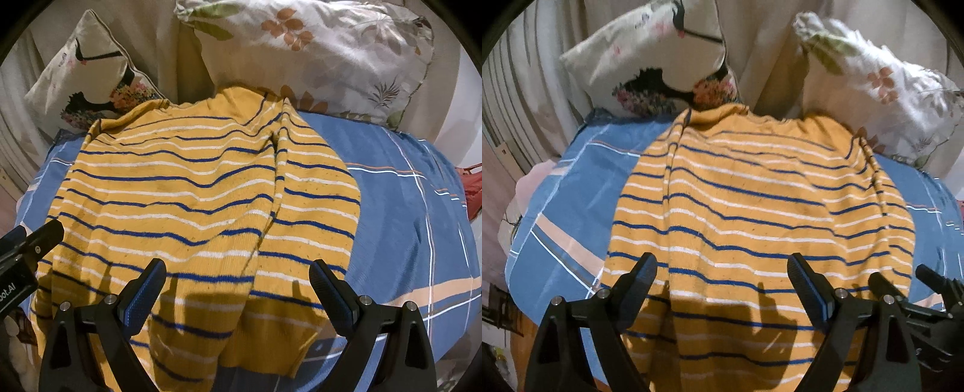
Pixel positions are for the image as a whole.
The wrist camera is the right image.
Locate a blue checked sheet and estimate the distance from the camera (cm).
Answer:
(572, 193), 25.7 cm

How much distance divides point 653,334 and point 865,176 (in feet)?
1.17

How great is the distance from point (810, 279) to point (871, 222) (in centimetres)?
19.1

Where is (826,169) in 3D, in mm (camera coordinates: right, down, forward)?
(167, -54, 261)

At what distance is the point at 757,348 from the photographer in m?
0.13

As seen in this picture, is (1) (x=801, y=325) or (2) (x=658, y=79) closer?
(1) (x=801, y=325)

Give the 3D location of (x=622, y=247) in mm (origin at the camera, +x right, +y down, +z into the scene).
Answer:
(-108, 48, 177)

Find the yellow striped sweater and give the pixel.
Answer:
(752, 205)

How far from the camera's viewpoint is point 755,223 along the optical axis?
8.49 inches

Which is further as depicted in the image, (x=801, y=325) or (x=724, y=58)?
(x=724, y=58)

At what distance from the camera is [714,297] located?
0.550 ft

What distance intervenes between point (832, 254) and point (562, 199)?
431 millimetres

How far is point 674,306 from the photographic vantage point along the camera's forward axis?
0.14 meters

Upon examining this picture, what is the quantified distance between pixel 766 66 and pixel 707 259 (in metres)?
0.37

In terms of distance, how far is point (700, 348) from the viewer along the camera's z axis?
120 mm

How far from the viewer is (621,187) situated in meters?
0.26

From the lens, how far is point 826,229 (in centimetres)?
20.0

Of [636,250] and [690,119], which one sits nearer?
[636,250]

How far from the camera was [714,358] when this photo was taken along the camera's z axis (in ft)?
0.43
